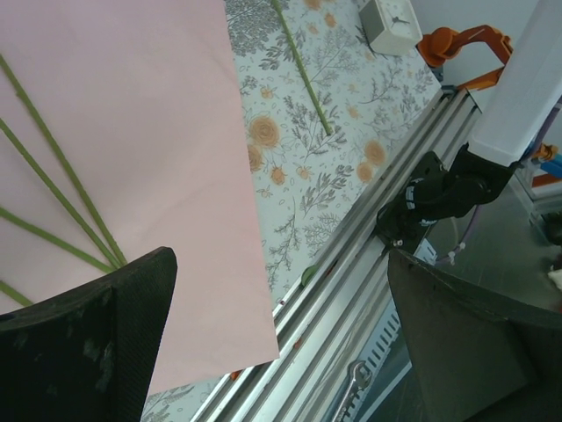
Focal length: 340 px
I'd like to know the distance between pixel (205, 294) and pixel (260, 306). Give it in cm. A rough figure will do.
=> 6 cm.
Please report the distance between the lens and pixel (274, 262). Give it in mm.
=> 381 mm.
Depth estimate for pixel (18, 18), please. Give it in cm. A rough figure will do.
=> 30 cm.
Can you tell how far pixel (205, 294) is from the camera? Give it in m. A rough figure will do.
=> 0.34 m.
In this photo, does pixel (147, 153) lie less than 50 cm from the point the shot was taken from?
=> Yes.
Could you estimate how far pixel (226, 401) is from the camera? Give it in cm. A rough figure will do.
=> 33 cm.
